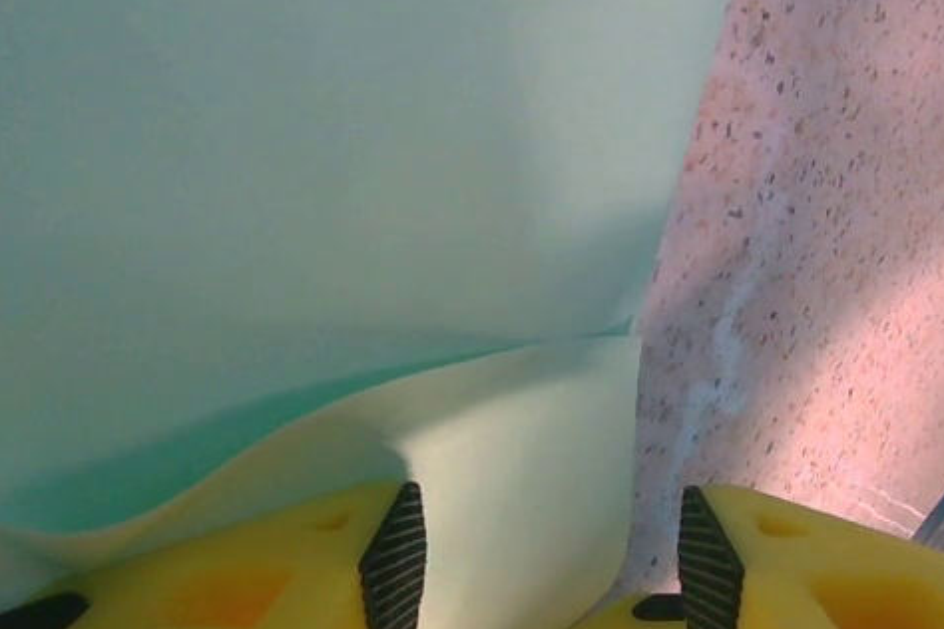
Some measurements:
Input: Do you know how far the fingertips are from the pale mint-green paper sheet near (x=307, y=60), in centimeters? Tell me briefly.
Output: 6.0 cm away.
